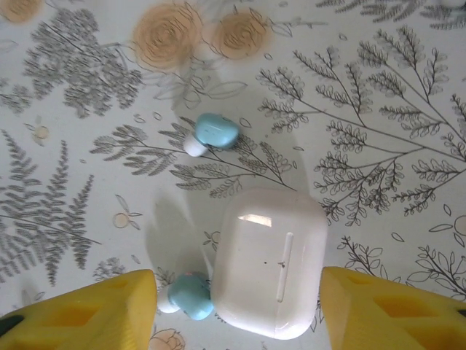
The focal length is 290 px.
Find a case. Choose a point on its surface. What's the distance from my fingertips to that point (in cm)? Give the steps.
Where the fingertips would meet: pixel (238, 283), depth: about 9.3 cm
Case: pixel (269, 262), depth: about 11.5 cm
Forward = object depth - fingertip depth = 11.5 - 9.3 = 2.2 cm
Right of the fingertips: about 1.3 cm
Down from the fingertips: about 0.0 cm
Total distance = sqrt(forward^2 + right^2 + down^2) = sqrt(2.2^2 + 1.3^2 + 0.0^2) = 2.6 cm
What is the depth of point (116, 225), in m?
0.148
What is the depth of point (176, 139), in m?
0.149
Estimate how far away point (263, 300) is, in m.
0.113
